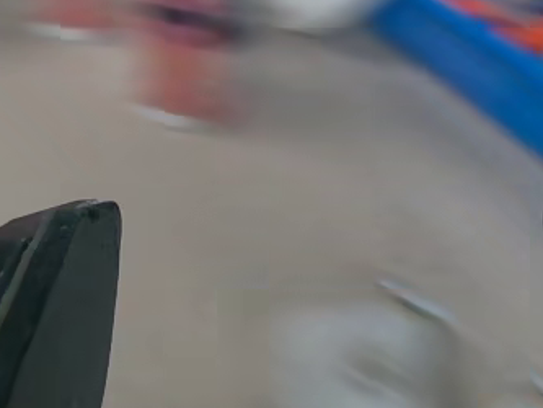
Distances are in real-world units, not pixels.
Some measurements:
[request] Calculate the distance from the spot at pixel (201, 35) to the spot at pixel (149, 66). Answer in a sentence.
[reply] That's roughly 3.9 centimeters.
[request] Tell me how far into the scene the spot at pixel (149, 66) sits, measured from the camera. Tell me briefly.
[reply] Looks like 35.4 centimeters.
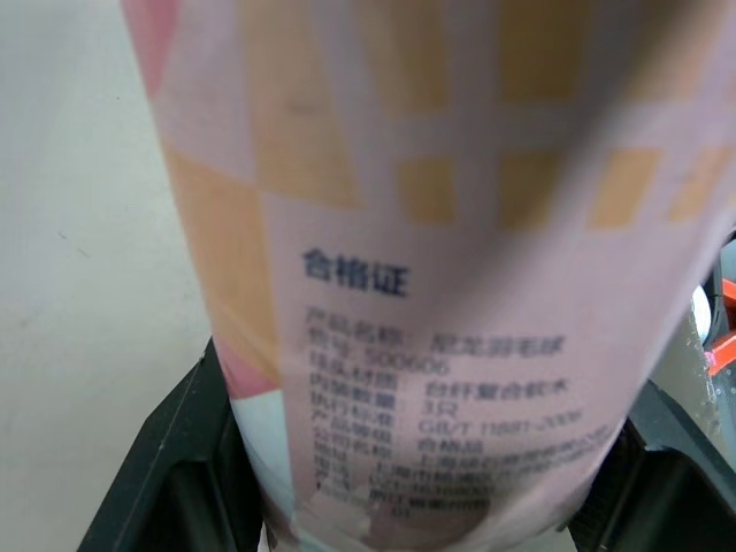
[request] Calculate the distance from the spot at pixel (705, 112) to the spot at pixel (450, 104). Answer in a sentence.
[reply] That's roughly 2.4 centimeters.
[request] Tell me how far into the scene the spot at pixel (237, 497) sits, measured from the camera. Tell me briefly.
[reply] Looks like 6.4 centimeters.
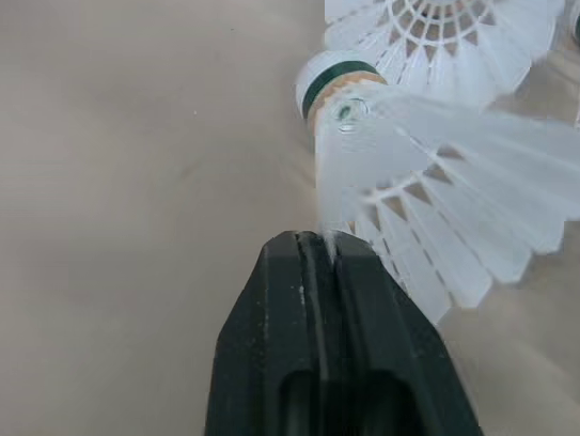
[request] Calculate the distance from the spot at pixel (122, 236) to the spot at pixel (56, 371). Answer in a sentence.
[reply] That's roughly 3.2 centimeters.
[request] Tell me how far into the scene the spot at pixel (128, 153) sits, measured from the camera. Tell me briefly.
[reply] Looks like 11.3 centimeters.
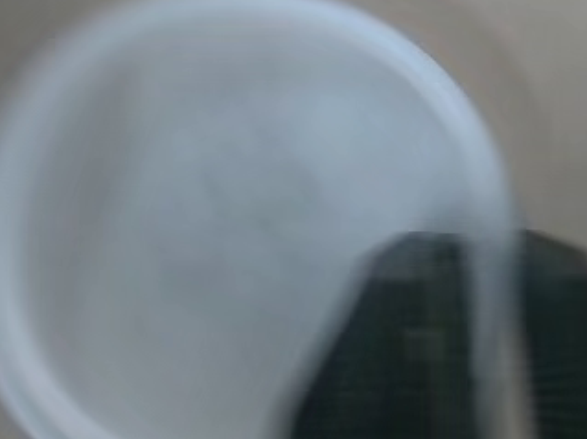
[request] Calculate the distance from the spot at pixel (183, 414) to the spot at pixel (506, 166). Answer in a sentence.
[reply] That's roughly 5.5 centimeters.
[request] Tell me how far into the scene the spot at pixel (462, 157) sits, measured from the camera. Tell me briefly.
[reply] Looks like 9.6 centimeters.
